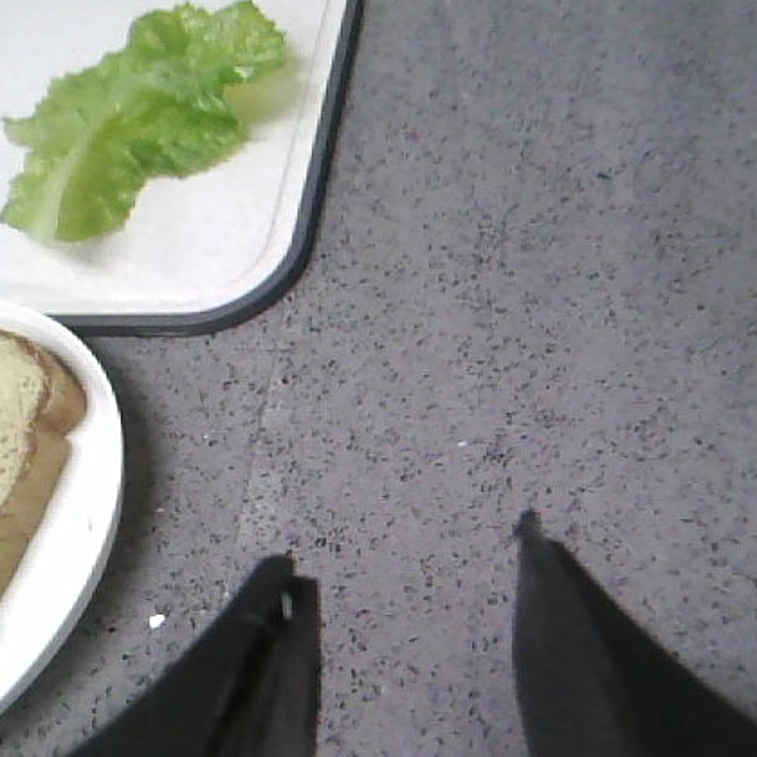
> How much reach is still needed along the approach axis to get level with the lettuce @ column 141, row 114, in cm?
~30.4 centimetres.
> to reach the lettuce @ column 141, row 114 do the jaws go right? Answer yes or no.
No.
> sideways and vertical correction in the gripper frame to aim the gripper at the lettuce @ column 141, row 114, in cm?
11.5 centimetres to the left / 4.0 centimetres up.
